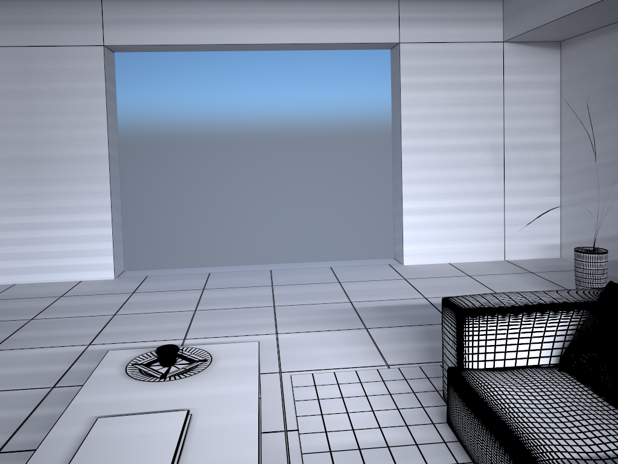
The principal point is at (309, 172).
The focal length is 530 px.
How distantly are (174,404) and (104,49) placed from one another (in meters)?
4.04

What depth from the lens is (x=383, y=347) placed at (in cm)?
326

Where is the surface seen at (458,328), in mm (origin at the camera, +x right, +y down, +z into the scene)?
(625, 653, 2226)

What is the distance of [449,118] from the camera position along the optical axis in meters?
5.34

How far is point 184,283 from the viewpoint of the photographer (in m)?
4.91

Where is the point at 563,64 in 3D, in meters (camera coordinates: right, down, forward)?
(2.57, -1.09, 5.36)

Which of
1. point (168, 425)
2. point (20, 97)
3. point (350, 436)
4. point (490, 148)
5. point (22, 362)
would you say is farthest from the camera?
point (490, 148)

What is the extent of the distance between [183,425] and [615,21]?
465cm

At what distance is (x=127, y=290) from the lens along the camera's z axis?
185 inches

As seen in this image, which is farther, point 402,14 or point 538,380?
point 402,14

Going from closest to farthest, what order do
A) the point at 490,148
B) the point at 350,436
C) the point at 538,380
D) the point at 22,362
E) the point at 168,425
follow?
the point at 168,425
the point at 538,380
the point at 350,436
the point at 22,362
the point at 490,148

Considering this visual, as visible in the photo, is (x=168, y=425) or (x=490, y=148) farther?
(x=490, y=148)

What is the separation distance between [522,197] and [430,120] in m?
1.26

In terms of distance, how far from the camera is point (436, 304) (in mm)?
4082

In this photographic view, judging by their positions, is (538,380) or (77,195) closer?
(538,380)

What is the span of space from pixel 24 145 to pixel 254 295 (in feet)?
8.55

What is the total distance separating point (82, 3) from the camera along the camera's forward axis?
16.3 ft

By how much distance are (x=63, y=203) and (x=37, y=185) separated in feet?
0.95

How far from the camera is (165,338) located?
11.5 ft

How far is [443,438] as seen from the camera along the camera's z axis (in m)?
2.24

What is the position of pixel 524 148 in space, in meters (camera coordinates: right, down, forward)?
(2.20, -0.24, 5.43)

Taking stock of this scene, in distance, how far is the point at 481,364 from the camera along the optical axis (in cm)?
223

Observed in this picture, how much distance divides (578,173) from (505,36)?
152cm
